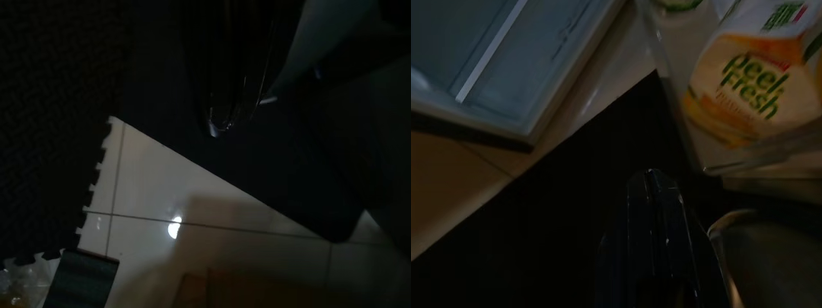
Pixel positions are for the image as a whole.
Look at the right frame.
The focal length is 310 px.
Is the surface at (503, 91) farther from the camera than the surface at (659, 251)? True or false? -> true
Which one's nearer, the surface at (495, 158) or the surface at (628, 205)? -> the surface at (628, 205)
From this vantage point, how far off is the surface at (711, 277)? A rough figure will do. Don't use digits. -> seven centimetres
Give me the depth of the surface at (665, 225). A rough figure will do. Don't use digits. -> eight centimetres
depth from camera for the surface at (638, 246)
A rough figure will do. Don't use digits. -> seven centimetres
Report the point-to-point distance between the surface at (711, 277) and the surface at (495, 158). A rough figure will do. Don't use digits. -> seventy-two centimetres
